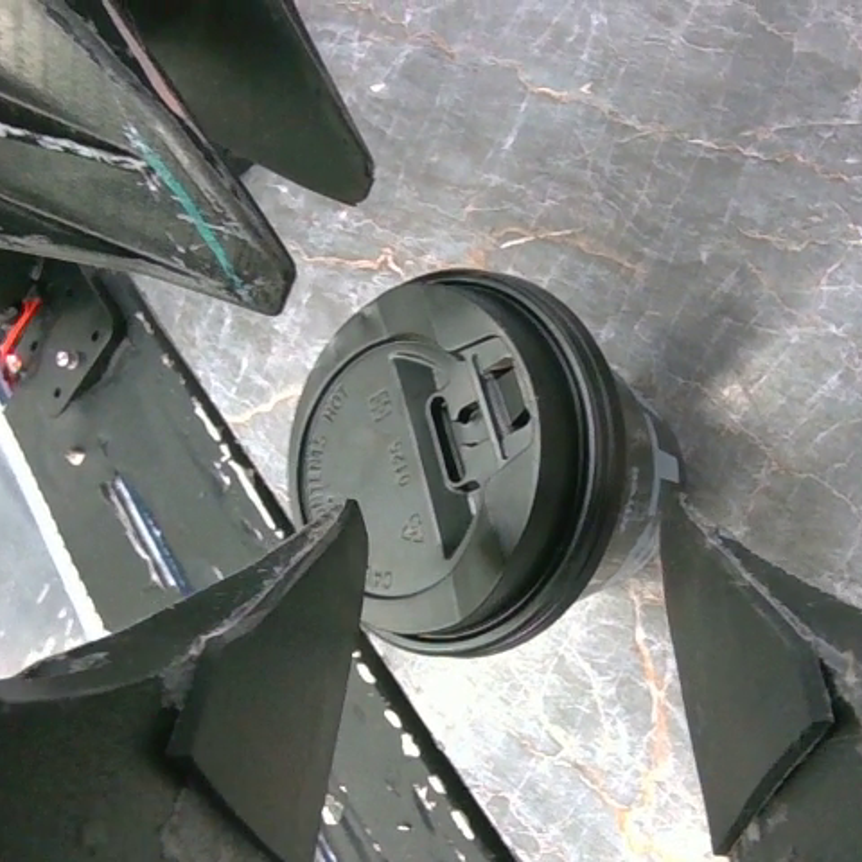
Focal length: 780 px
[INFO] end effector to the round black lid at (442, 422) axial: 3 cm
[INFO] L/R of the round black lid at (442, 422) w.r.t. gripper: left
